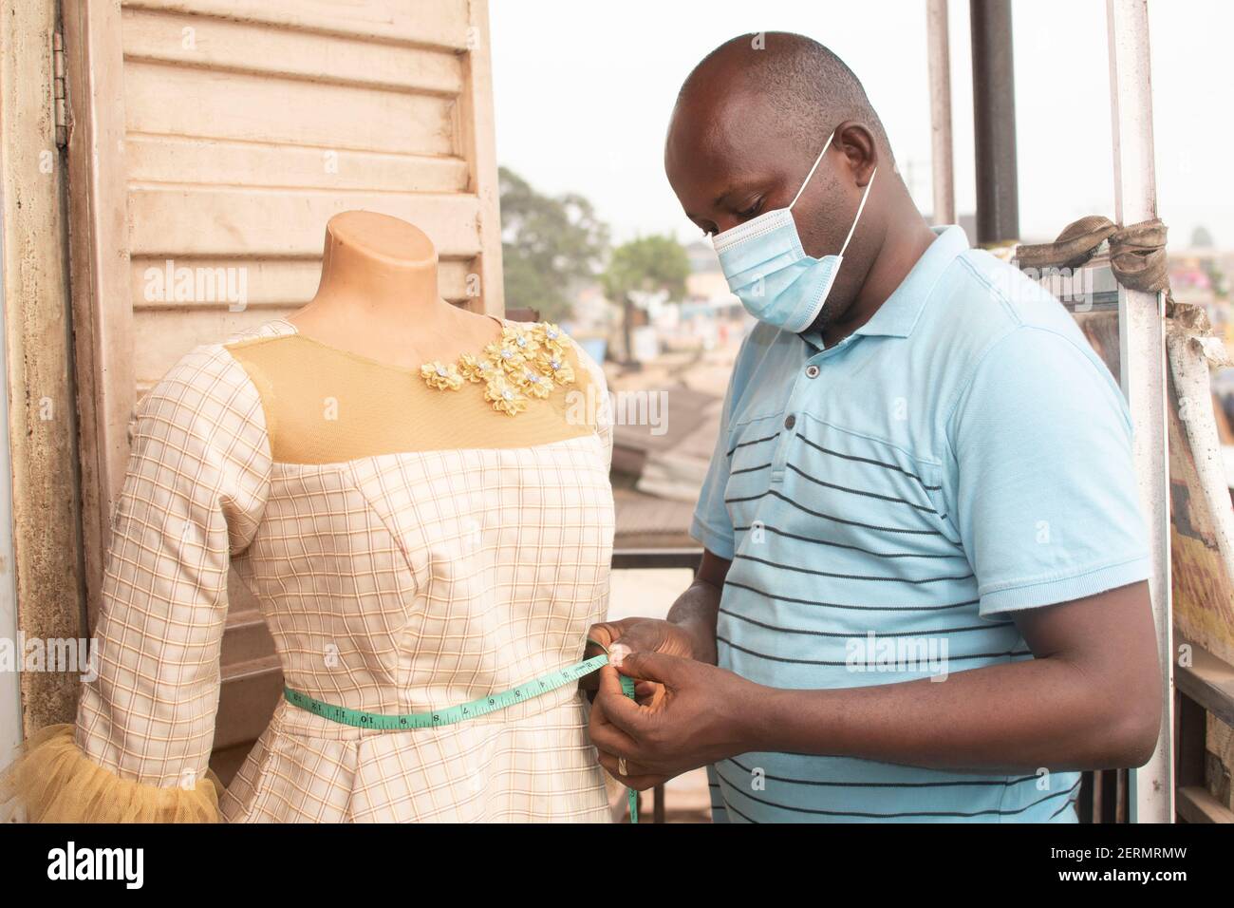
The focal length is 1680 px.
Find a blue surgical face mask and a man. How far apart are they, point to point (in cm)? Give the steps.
Blue surgical face mask: at (781, 263), depth ≈ 133.4 cm
Man: at (881, 497), depth ≈ 127.3 cm
Gap in the image plane ≈ 19.7 cm
Depth gap = 133.4 - 127.3 = 6.1 cm
Straight-line distance = sqrt(gap in the image plane^2 + depth gap^2) = sqrt(19.7^2 + 6.1^2) = 20.6 cm
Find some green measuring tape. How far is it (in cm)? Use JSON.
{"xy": [468, 707], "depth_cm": 128.9}
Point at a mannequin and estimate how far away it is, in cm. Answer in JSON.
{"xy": [386, 295], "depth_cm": 132.5}
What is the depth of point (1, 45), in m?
1.466
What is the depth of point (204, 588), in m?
1.235
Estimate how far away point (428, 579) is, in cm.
125.0
